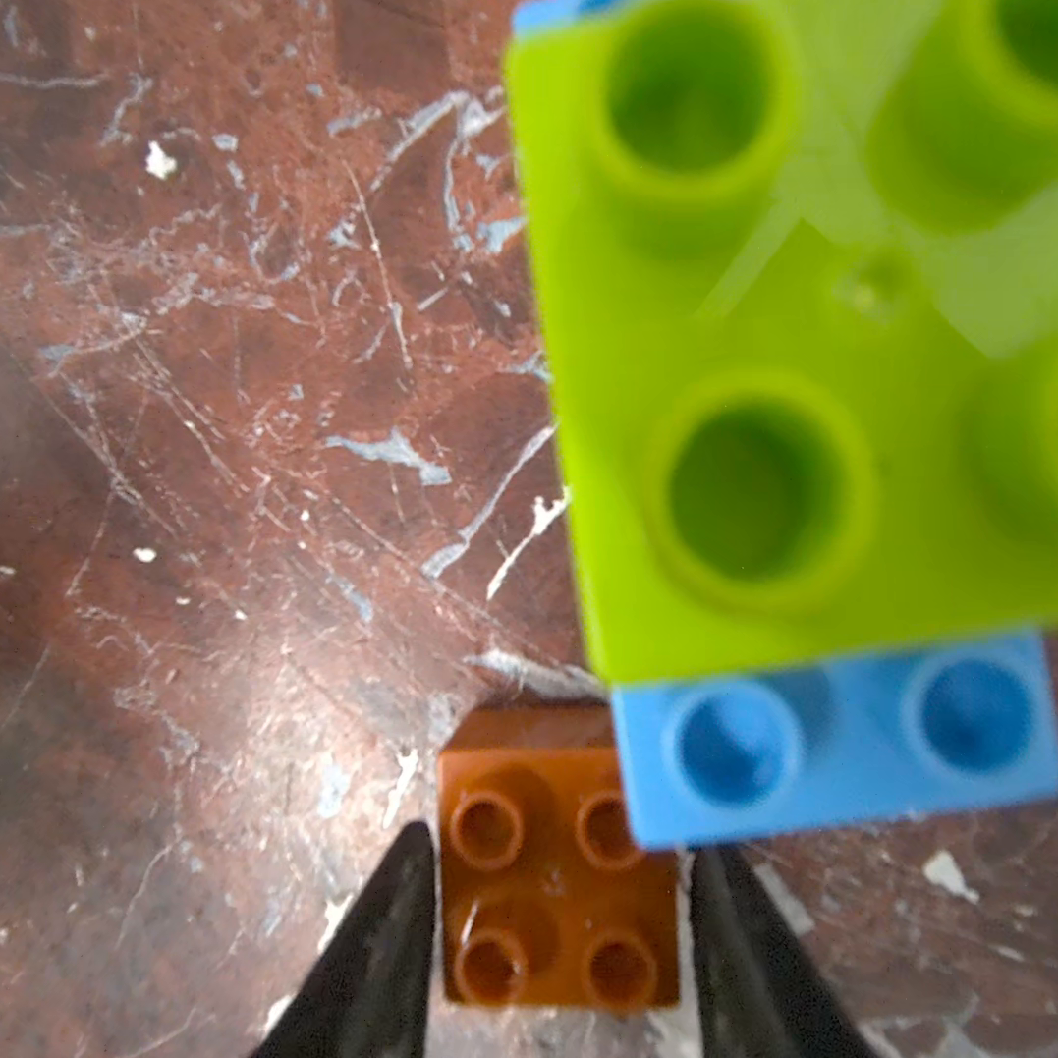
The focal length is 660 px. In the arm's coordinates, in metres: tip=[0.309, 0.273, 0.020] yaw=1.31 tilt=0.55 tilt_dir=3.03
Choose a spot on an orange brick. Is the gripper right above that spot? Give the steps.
Orange brick: pixel (558, 900)
Spot straight below the gripper: (563, 851)
Error right in the picture ≈ 0.001 m
Error up in the picture ≈ -0.002 m
Picture right, in the arm's axes = (cos(yaw), sin(yaw)) = (cos(1.31), sin(1.31)) = (0.258, 0.966)
Picture up, in the arm's axes = (-sin(yaw), cos(yaw)) = (-0.966, 0.258)
Move = error right · picture right + error up · picture up = 0.001 · (0.258, 0.966) + (-0.002) · (-0.966, 0.258) = (0.002, 0.000) m
Goal = tip + move = (0.309, 0.273) + (0.002, 0.000) = (0.311, 0.273) m
Distance to move = √(0.002² + 0.000²) = 0.002 m
Lined up (within 0.02 m)? 0.002 < 0.02, so yes
